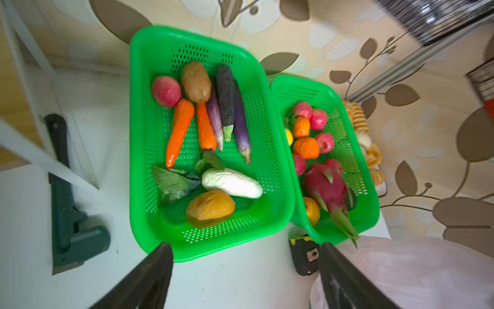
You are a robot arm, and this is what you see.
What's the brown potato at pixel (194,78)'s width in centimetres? Approximately 5.4cm.
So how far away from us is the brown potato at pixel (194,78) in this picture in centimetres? Approximately 34.2cm.
